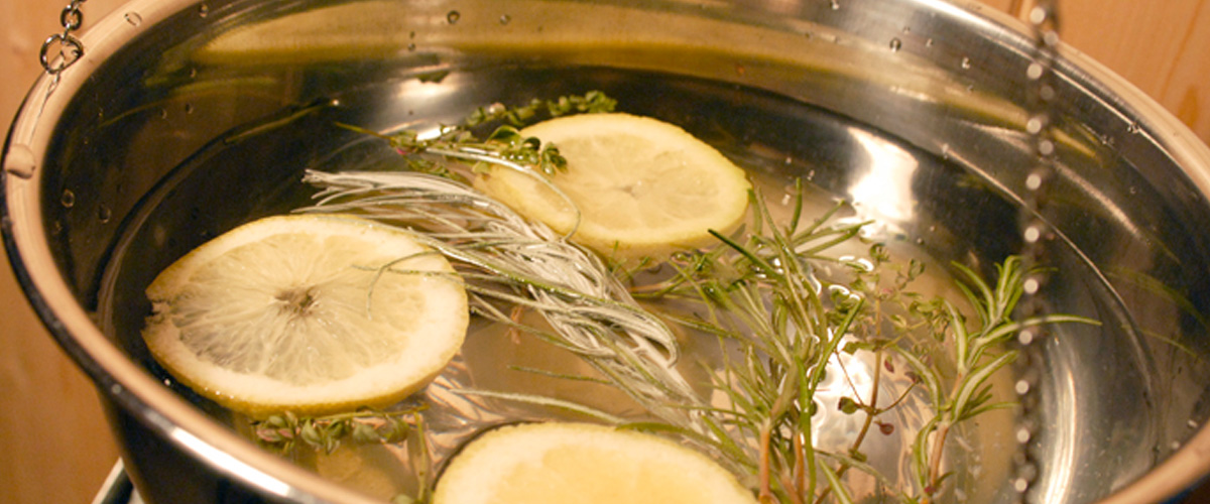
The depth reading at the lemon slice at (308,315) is 9 inches.
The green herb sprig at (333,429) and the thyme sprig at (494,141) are 4 inches apart.
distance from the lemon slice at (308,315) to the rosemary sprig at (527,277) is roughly 2 inches
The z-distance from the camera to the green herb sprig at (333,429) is 8 inches.
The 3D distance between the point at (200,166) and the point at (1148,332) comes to 9 inches.
